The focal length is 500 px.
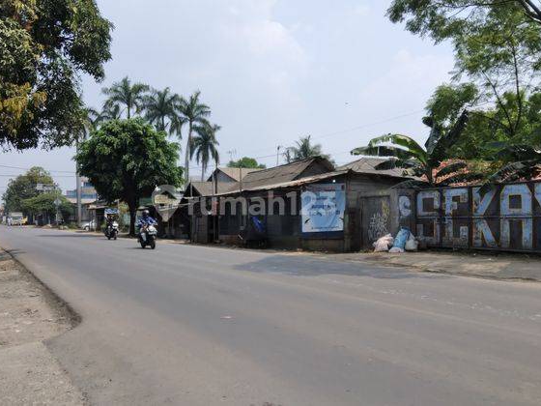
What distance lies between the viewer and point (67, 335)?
6572 millimetres

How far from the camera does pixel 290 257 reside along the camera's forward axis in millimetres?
17861

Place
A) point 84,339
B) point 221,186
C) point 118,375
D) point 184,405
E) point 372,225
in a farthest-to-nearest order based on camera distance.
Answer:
point 221,186 → point 372,225 → point 84,339 → point 118,375 → point 184,405

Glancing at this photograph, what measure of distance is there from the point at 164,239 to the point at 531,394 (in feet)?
117

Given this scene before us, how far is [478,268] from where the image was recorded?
13.8 metres

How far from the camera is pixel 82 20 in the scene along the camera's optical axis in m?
15.6

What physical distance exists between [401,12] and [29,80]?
41.9 feet

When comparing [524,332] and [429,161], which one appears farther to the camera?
[429,161]

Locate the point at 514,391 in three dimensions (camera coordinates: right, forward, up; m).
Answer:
(2.03, 4.28, -1.56)

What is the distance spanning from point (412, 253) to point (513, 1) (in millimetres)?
9102

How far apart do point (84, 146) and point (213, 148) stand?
19.8m

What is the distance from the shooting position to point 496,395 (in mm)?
4172

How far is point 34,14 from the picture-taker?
13.2 metres

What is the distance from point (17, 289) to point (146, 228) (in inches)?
448

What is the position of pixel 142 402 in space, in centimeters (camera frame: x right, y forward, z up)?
(-107, 412, -166)

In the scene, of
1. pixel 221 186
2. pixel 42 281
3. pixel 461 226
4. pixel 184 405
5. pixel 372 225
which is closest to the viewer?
pixel 184 405

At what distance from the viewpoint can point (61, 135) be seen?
691 inches

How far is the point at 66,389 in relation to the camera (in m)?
4.52

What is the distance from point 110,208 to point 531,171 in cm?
4821

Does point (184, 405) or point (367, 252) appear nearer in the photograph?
point (184, 405)

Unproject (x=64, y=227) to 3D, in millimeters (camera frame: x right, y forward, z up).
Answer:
(-30150, 71589, -3606)

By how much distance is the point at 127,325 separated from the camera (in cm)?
699

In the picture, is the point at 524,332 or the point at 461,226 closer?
the point at 524,332
